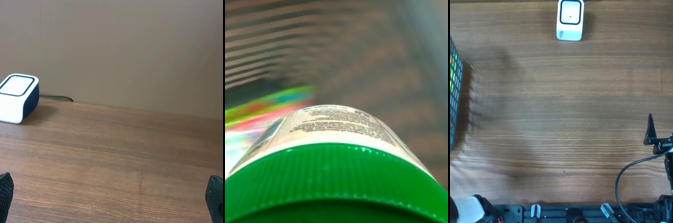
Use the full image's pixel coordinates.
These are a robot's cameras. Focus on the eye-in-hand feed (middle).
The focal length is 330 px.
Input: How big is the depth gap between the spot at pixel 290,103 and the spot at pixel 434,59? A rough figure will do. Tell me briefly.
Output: Approximately 166 mm.
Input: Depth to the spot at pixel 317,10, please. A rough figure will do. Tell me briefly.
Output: Looks like 307 mm.
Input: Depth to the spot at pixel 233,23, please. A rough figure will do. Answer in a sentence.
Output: That's 267 mm.
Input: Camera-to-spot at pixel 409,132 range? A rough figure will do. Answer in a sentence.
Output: That's 339 mm.
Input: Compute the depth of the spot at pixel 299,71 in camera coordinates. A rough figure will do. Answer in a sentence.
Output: The spot at pixel 299,71 sits about 432 mm away.
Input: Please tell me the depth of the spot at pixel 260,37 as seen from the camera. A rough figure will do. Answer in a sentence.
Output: I'd estimate 315 mm.
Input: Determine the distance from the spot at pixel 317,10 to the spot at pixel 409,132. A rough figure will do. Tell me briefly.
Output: Looks like 153 mm.
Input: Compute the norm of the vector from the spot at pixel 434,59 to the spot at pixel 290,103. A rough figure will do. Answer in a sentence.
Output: It's about 227 mm.
